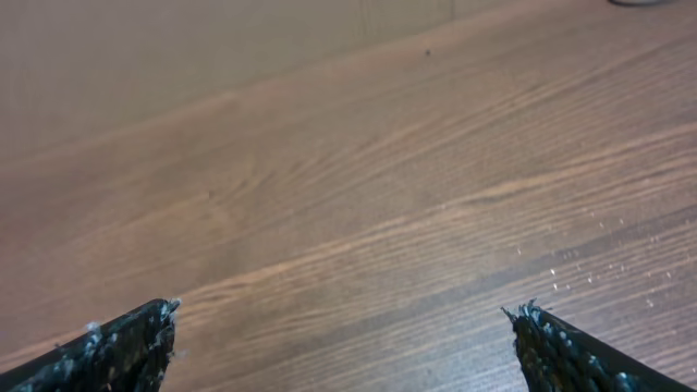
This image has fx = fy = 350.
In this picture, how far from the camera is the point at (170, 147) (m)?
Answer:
0.451
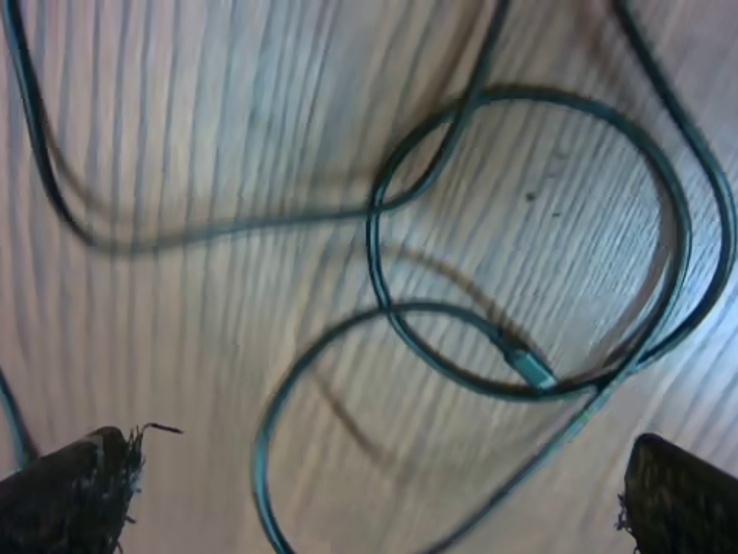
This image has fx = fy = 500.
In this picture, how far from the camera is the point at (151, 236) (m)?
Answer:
0.207
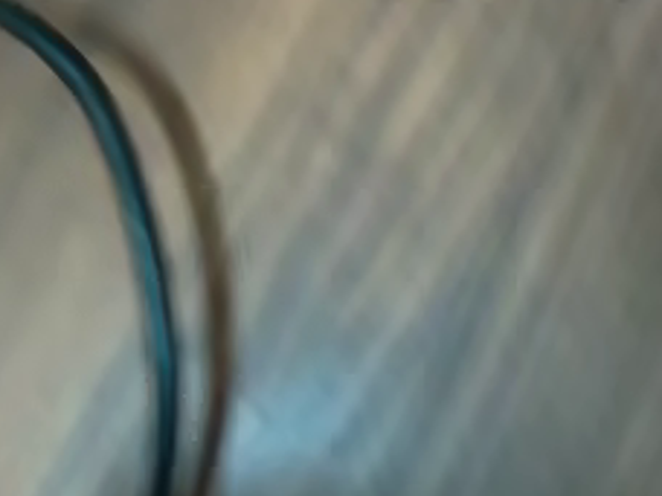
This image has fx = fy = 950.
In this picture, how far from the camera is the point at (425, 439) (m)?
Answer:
0.132
